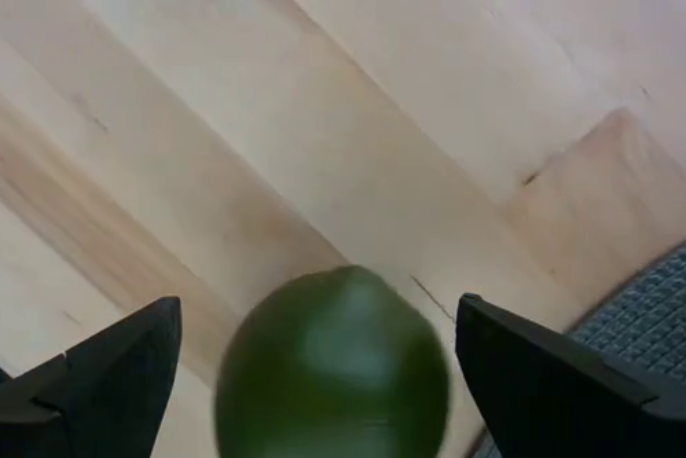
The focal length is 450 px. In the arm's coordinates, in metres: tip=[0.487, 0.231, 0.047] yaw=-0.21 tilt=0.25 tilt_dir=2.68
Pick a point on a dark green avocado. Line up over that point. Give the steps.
Dark green avocado: pixel (332, 407)
Where the gripper would land: (330, 324)
Gap right in the image ≈ 0.003 m
Gap up in the image ≈ -0.016 m
Image right, in the arm's axes = (cos(yaw), sin(yaw)) = (cos(-0.21), sin(-0.21)) = (0.978, -0.208)
Image up, in the arm's axes = (-sin(yaw), cos(yaw)) = (0.208, 0.978)
Move = gap right · image right + gap up · image up = 0.003 · (0.978, -0.208) + (-0.016) · (0.208, 0.978) = (0.000, -0.016) m
New position = tip + move = (0.487, 0.231) + (0.000, -0.016) = (0.487, 0.215) m
Length of the move = √(0.000² + (-0.016)²) = 0.016 m
Lined up before moving (within 0.02 m)? 0.016 < 0.02, so yes
